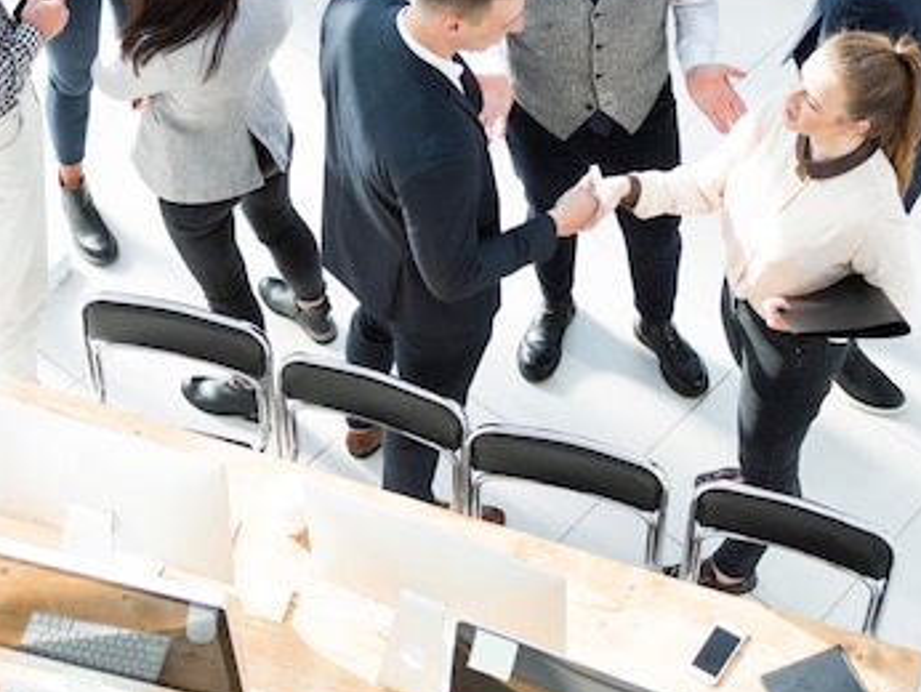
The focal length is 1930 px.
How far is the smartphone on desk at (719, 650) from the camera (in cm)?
393.6
